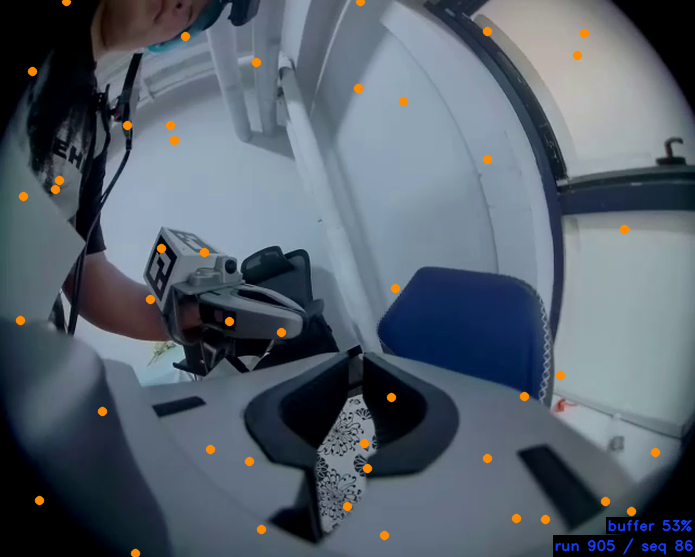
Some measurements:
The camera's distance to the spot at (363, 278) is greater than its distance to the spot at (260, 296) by 84cm.
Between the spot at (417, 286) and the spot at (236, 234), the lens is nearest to the spot at (417, 286).
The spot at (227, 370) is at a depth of 67cm.
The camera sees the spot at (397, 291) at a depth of 86cm.
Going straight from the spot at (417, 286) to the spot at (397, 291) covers 48cm.
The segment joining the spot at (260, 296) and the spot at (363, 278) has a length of 87cm.
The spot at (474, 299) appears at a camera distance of 24cm.
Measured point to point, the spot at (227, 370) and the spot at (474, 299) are 107cm apart.
